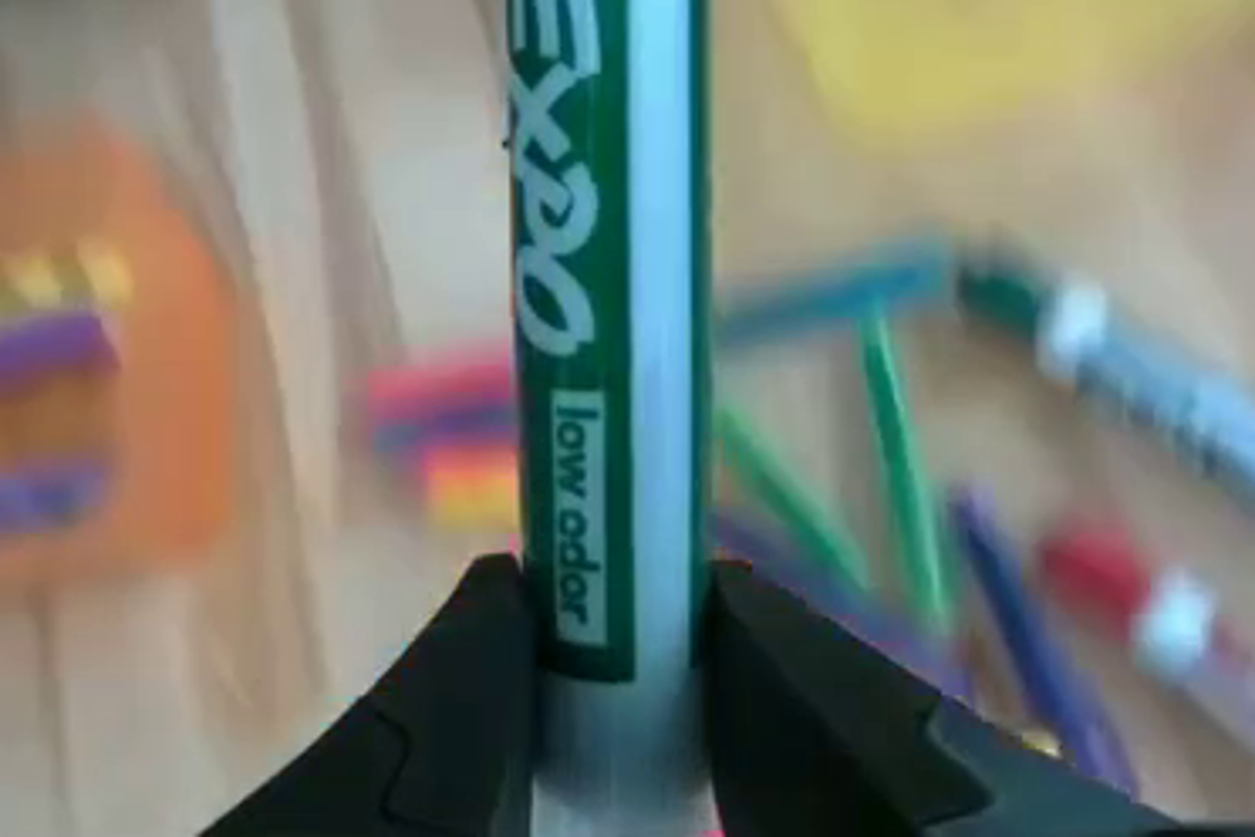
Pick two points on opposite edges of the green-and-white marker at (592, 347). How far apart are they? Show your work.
Actual span: about 1.6 cm
Edge pixels: (517, 347), (706, 347)
Apparent span = 706 - 517 = 189 px
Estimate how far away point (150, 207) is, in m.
0.37
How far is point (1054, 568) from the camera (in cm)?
27.6
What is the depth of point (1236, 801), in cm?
25.3
